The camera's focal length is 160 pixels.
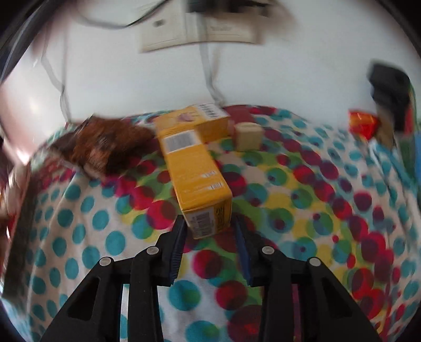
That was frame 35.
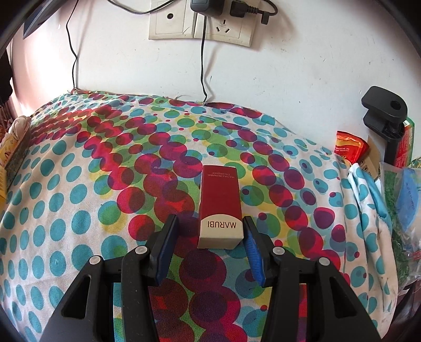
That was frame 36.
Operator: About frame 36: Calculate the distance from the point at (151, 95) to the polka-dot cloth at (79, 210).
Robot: Approximately 24.9 cm.
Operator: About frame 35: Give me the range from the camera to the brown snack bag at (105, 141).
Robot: 13.8 cm, roughly.
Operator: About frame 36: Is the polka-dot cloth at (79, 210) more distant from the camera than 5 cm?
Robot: yep
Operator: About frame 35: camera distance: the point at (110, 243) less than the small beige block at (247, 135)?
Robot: yep
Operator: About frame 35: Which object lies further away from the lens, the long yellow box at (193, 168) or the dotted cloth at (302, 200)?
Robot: The dotted cloth is farther.
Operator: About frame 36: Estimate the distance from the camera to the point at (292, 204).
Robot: That's 15.2 cm.
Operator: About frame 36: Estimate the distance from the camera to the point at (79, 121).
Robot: Somewhere near 21.1 cm.
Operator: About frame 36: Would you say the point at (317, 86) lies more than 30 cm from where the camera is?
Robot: nope
